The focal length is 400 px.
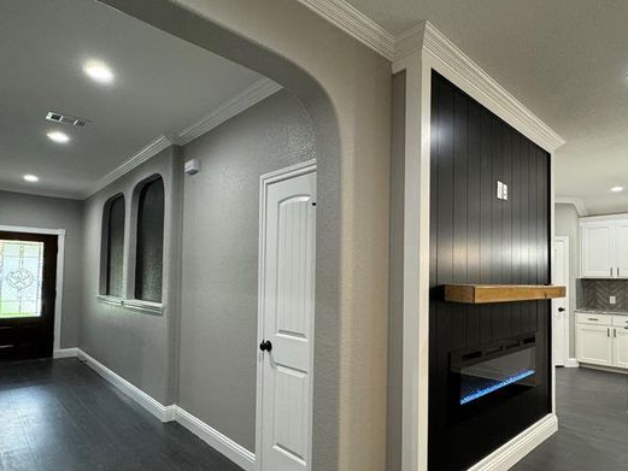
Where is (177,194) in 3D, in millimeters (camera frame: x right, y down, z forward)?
(-1338, -391, 4236)

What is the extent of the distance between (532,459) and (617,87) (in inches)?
112

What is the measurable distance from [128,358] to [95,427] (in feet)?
3.95

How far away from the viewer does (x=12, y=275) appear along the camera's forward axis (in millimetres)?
7017

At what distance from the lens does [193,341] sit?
148 inches

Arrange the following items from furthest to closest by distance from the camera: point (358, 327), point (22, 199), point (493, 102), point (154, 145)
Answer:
point (22, 199) → point (154, 145) → point (493, 102) → point (358, 327)

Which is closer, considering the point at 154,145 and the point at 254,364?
the point at 254,364

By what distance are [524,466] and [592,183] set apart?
4.05 m

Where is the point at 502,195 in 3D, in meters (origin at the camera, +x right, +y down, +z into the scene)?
(1.46, -0.30, 2.97)

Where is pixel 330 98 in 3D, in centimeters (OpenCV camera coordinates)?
(10, -68, 208)

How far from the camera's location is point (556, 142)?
3641 mm

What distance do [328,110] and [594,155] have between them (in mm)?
3523

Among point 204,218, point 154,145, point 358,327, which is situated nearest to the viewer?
point 358,327

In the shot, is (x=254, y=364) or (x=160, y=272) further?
(x=160, y=272)

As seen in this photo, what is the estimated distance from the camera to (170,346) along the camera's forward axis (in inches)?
157

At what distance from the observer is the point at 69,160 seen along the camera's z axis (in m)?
5.27

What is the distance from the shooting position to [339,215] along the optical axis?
2.08 meters

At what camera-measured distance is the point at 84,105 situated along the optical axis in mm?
3582

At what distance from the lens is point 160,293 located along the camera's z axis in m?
4.60

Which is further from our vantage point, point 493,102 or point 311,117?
point 493,102

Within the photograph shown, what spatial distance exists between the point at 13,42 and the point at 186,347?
8.43 feet

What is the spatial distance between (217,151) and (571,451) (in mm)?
3929

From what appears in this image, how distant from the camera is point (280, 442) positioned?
8.43 feet
